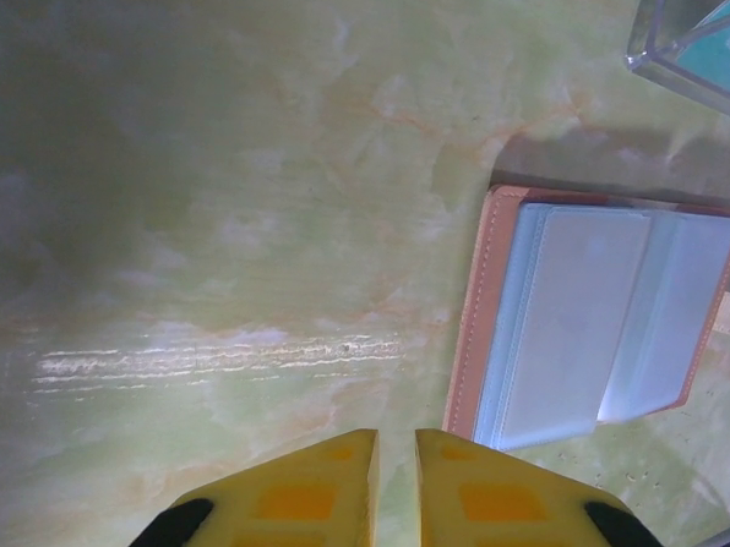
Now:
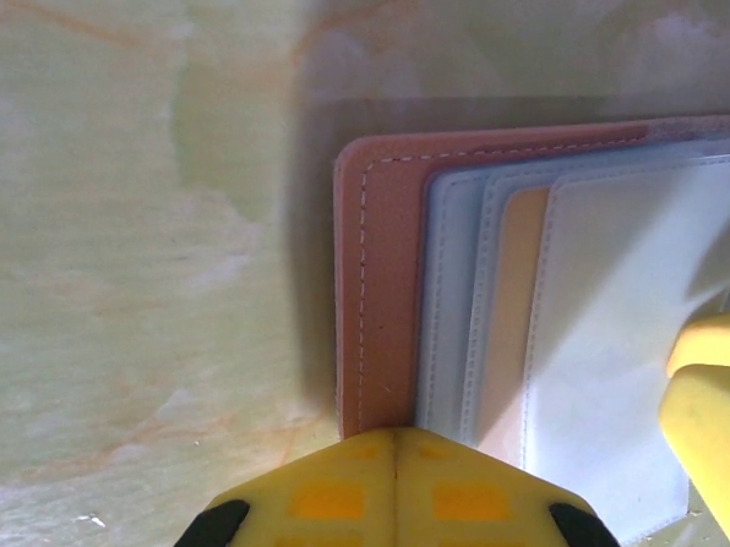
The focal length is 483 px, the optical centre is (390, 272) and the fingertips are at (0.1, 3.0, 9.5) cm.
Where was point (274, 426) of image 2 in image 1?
[429, 321]
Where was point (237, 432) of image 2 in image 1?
[413, 320]
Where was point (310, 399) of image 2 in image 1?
[447, 310]
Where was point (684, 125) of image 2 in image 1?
[626, 201]
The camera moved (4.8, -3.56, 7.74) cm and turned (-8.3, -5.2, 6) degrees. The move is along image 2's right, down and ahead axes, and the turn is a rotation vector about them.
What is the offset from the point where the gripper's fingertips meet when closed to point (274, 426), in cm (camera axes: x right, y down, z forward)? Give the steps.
Match in image 1: (429, 321)
Lens distortion: small
Without the rotation = (429, 321) rotated by (8.3, 5.2, -6) degrees = (475, 244)
Parallax in x = 475 - 274 = 201 px
Pixels from centre = 475 - 390 = 85 px
Depth = (focal length · move right - pixels from centre · move ahead) / parallax = (483 · 4.8 - 85 · 7.74) / 201 = (2318.4 - 657.9) / 201 = 1660.5 / 201 = 8.3 cm
Right of the camera = (x - centre x) · depth / focal length = (274 - 390) · 8.3 / 483 = -2.0 cm
Down from the camera = (y - centre y) · depth / focal length = (426 - 272) · 8.3 / 483 = 2.6 cm
From the fingertips = (right, down, depth) - fingertips = (-2.0, 2.6, 8.3) - (0.1, 3.0, 9.5) = (-2.1, -0.4, -1.2) cm
Between the fingers? maybe
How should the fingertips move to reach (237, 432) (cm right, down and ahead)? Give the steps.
Match in image 1: (413, 320)
Lens distortion: small
Without the rotation = (413, 320) rotated by (8.3, 5.2, -6) degrees = (458, 245)
Parallax in x = 458 - 237 = 221 px
Pixels from centre = 458 - 390 = 68 px
Depth = (focal length · move right - pixels from centre · move ahead) / parallax = (483 · 4.8 - 68 · 7.74) / 221 = (2318.4 - 526.32) / 221 = 1792.08 / 221 = 8.1 cm
Right of the camera = (x - centre x) · depth / focal length = (237 - 390) · 8.1 / 483 = -2.6 cm
Down from the camera = (y - centre y) · depth / focal length = (432 - 272) · 8.1 / 483 = 2.7 cm
From the fingertips = (right, down, depth) - fingertips = (-2.6, 2.7, 8.1) - (0.1, 3.0, 9.5) = (-2.7, -0.3, -1.4) cm
Between the fingers? maybe
